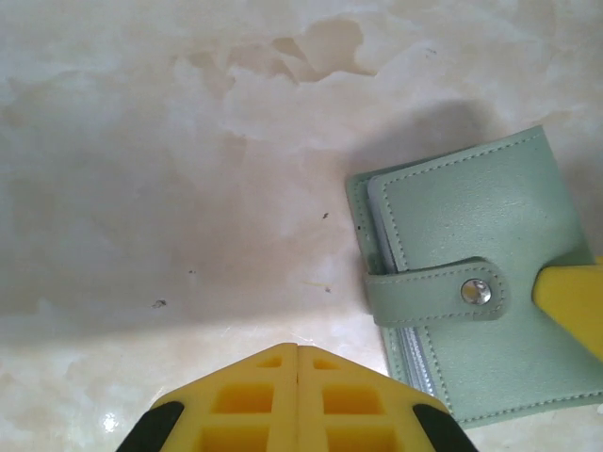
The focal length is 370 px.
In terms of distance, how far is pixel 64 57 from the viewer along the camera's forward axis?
146 mm

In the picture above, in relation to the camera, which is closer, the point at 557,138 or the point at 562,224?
the point at 562,224

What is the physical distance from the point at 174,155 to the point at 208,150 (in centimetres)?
1.4

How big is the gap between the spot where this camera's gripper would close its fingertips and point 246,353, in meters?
0.067

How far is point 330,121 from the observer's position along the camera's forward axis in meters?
0.161

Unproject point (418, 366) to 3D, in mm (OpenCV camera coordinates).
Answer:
(50, 56, 149)

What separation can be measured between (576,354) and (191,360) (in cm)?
15.0

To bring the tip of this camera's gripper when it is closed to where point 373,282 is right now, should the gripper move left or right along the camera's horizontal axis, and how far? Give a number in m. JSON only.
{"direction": "right", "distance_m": 0.031}

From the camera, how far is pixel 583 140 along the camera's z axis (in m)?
0.178

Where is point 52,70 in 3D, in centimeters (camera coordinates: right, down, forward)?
(-9.6, -6.3, 14.5)

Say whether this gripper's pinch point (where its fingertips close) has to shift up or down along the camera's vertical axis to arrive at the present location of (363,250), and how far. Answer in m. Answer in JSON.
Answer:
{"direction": "up", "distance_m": 0.025}

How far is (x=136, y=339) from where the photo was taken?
0.489ft

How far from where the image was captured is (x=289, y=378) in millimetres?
72

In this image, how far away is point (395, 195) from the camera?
0.147 m

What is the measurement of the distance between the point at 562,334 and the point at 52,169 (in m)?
0.209

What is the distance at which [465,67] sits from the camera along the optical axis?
169mm

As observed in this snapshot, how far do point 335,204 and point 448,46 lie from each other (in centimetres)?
9.0

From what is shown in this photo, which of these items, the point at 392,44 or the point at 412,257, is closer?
the point at 412,257

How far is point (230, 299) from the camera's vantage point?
0.154 m

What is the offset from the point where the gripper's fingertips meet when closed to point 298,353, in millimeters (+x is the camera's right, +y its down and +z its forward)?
(0, -6, -10)

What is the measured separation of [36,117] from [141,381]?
0.113 metres

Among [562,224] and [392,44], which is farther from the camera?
[392,44]

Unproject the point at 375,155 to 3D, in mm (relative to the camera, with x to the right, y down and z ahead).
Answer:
(35, -32, 163)

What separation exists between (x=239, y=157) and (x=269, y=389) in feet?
0.349

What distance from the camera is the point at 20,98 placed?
0.144 metres
